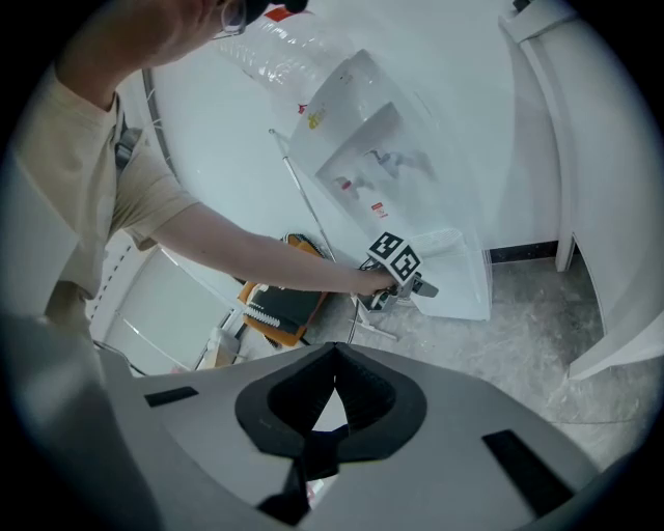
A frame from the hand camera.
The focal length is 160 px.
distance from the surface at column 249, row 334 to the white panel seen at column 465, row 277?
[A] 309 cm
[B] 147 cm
[A] 309 cm
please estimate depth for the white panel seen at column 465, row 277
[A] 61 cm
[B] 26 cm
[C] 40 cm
[C] 40 cm
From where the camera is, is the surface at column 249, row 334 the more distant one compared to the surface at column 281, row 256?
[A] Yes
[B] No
[A] Yes
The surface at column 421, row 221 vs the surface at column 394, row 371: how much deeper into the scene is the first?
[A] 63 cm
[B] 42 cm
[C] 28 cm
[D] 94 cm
[C] 28 cm
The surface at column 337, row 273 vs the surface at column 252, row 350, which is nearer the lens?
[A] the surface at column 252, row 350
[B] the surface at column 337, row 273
[B] the surface at column 337, row 273
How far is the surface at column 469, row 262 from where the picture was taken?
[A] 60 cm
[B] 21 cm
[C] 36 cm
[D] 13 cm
[C] 36 cm
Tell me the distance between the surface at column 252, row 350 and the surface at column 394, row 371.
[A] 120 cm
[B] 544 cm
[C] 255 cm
[C] 255 cm
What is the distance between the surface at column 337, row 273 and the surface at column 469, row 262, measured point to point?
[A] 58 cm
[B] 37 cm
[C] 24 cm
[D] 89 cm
[B] 37 cm
